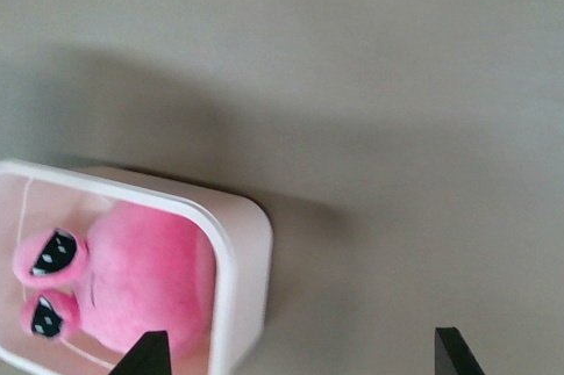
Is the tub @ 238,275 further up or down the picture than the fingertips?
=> Up.
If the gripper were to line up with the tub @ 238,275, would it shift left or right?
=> Left.
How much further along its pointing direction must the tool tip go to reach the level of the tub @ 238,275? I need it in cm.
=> Approx. 25.9 cm.
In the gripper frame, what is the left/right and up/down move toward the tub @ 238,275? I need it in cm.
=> 7.6 cm left, 6.8 cm down.
